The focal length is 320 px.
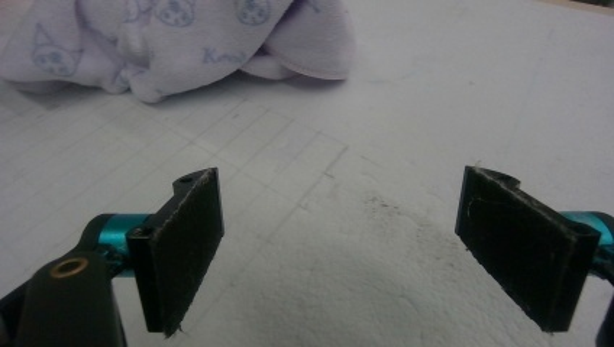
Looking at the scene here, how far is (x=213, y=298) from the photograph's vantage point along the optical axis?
12.7cm

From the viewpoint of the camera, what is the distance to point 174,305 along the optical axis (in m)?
0.07

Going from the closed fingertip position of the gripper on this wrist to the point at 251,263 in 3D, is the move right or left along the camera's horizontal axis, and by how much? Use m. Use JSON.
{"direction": "left", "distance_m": 0.033}

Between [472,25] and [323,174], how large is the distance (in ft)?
0.68

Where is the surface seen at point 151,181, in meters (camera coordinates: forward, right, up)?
(0.166, -0.082, -0.004)

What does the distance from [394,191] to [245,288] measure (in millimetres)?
84

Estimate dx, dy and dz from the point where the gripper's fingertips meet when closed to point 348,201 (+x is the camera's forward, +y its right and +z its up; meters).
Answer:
(0.043, 0.012, -0.008)

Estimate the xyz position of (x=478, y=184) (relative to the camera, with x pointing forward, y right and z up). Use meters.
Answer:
(0.088, 0.048, -0.003)

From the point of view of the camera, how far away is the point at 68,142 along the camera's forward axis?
18.8cm

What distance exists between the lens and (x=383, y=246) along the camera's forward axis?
139 millimetres

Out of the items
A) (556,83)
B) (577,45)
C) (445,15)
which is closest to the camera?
(556,83)

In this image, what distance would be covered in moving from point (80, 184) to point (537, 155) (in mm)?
247

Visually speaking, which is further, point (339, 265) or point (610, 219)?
point (339, 265)

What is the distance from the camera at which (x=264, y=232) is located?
0.14m

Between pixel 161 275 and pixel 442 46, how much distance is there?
0.834 feet

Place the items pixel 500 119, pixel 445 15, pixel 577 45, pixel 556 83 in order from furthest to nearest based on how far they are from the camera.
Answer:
1. pixel 445 15
2. pixel 577 45
3. pixel 556 83
4. pixel 500 119

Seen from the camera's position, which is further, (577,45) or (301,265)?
(577,45)

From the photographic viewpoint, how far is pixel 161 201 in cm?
15.8

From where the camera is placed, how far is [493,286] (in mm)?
126

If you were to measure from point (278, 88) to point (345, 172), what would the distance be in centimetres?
8.5

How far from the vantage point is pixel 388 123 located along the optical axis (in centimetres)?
19.0

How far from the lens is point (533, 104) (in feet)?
0.65

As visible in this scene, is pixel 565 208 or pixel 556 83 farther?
pixel 556 83

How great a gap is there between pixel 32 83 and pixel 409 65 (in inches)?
10.09

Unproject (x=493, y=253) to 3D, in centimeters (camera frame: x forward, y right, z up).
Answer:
(8.3, 4.9, -2.1)

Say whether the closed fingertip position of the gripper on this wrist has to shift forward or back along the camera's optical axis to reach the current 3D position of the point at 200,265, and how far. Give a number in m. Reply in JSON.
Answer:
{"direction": "back", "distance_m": 0.027}

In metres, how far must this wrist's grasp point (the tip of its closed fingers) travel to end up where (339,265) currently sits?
0.04
